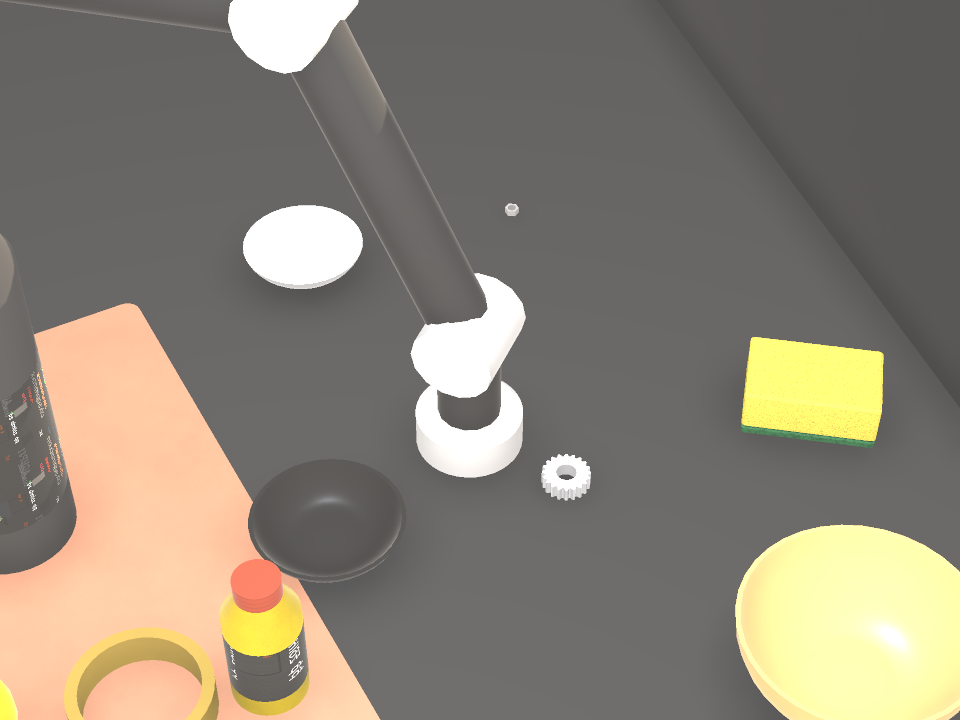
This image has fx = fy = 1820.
Work out how far the sponge at x=813, y=392 is from the bowl at x=303, y=246. Use cm. A rough figure will do. Return JSON. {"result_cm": 42}
Depth of the bottle at x=264, y=640 from the viewer? Use cm. A rough figure will do. Return JSON. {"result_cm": 108}
what is distance of the bowl at x=303, y=246 to the camera
Use cm. A rough figure will do. Return JSON. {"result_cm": 143}
How far from the camera would you say pixel x=817, y=570 is? Use cm. A rough figure will do. Return JSON. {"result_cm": 117}
Report the depth value at the sponge at x=813, y=392. Use cm. A rough figure will do. Return JSON. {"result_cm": 127}
how far apart the bottle at x=264, y=640 and the gear at x=566, y=485
Use cm. A rough figure will do. Return JSON. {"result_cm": 27}
